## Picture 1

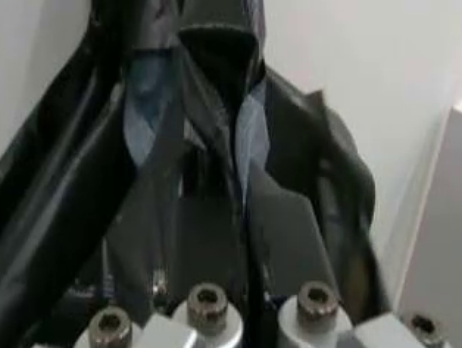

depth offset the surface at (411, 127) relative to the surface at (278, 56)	19.5 centimeters
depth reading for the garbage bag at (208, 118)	12.6 centimeters
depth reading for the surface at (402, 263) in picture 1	66.0 centimeters
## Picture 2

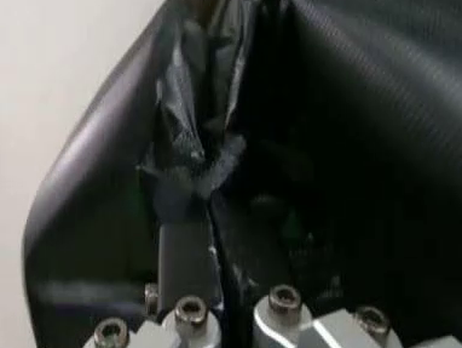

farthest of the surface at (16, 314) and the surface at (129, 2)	the surface at (16, 314)
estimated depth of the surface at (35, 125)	33.0 centimeters
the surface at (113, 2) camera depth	27.5 centimeters
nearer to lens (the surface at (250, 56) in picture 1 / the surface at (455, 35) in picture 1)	the surface at (250, 56) in picture 1
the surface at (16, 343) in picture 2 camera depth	40.2 centimeters
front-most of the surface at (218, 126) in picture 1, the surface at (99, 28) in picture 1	the surface at (218, 126) in picture 1
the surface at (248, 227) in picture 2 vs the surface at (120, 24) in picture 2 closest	the surface at (248, 227) in picture 2
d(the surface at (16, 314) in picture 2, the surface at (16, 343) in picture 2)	3.0 centimeters
